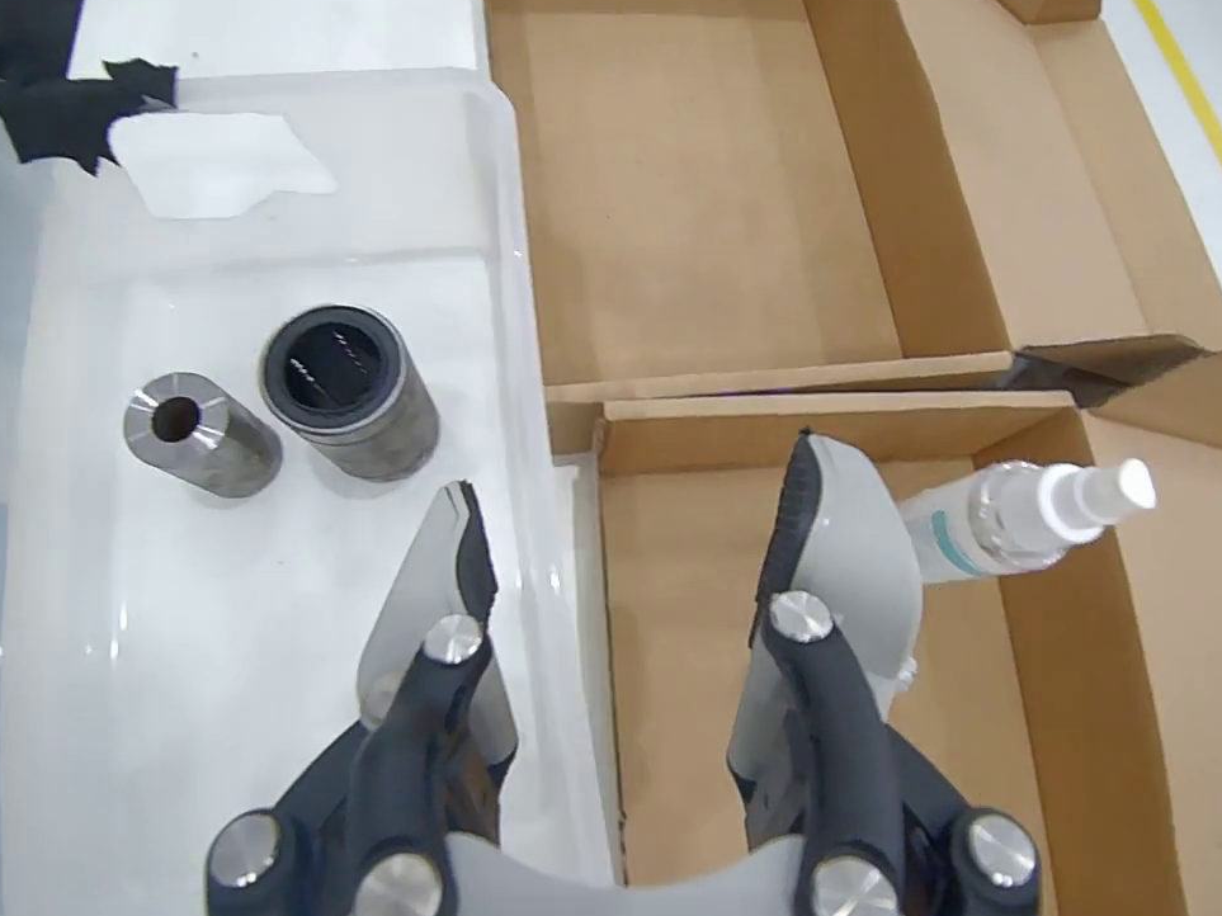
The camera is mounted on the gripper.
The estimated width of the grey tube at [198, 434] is 3.7 centimeters.
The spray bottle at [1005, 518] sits 20.3 centimeters from the camera.
